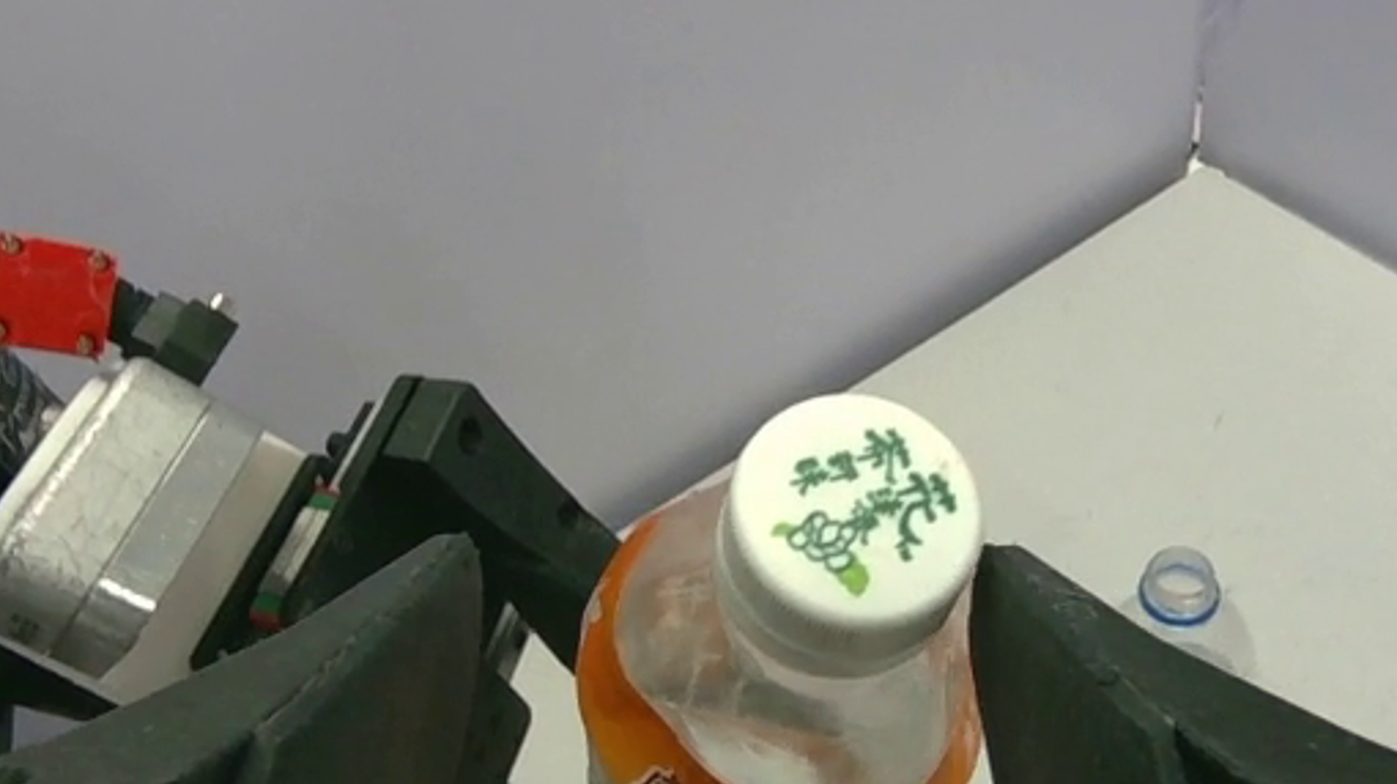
(1) What's the 3D distance the orange bottle at (x=773, y=662) to the white cap at (x=845, y=549) (centimeters)? Just the number.
Solution: 1.9
(2) Could you tell me the width of the white cap at (x=845, y=549) (centimeters)? Just the number.
Solution: 2.8
(3) Guess how far the white cap at (x=845, y=549) is from the lens. [centimeters] Just the number.
Solution: 12.9
